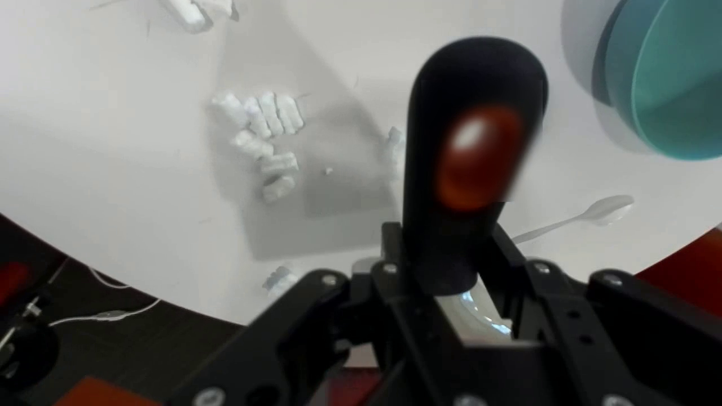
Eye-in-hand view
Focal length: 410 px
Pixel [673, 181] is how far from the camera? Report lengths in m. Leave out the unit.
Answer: 0.435
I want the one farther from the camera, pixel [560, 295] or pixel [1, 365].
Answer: pixel [1, 365]
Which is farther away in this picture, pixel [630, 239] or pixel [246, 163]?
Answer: pixel [630, 239]
